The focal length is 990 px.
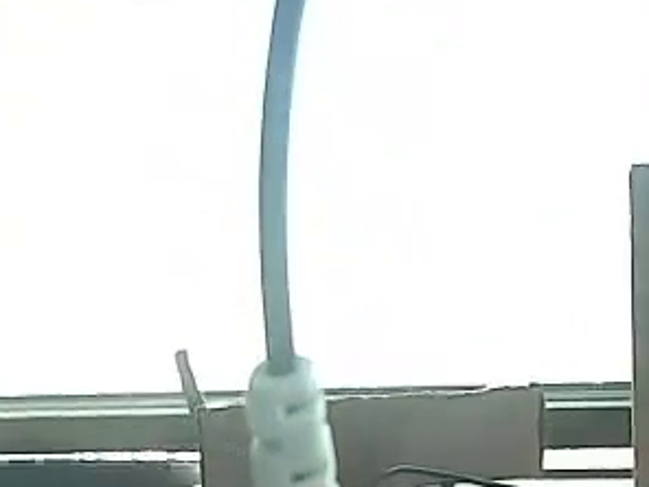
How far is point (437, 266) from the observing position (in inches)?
25.39

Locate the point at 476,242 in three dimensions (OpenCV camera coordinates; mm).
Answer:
(99, -1, 638)

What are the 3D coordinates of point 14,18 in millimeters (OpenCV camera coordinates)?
(-214, -153, 729)

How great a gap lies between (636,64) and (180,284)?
1.102ft

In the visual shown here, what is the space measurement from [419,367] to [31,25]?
14.14 inches

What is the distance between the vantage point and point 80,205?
28.46 inches

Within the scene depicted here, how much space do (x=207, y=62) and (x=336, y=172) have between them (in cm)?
11.8

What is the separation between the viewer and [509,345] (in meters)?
0.633

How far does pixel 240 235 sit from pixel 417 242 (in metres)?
0.127

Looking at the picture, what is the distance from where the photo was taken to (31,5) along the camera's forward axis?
2.379 ft

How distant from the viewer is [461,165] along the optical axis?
2.095 ft

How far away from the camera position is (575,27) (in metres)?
0.612

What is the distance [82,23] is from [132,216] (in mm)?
134

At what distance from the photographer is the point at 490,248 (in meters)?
0.637

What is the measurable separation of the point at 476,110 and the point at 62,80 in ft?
0.961

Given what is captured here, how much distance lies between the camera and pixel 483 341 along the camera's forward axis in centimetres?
63.6

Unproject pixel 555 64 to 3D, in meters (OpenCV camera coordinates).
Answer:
(0.143, -0.110, 0.618)

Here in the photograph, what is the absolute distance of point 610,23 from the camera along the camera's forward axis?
605 mm
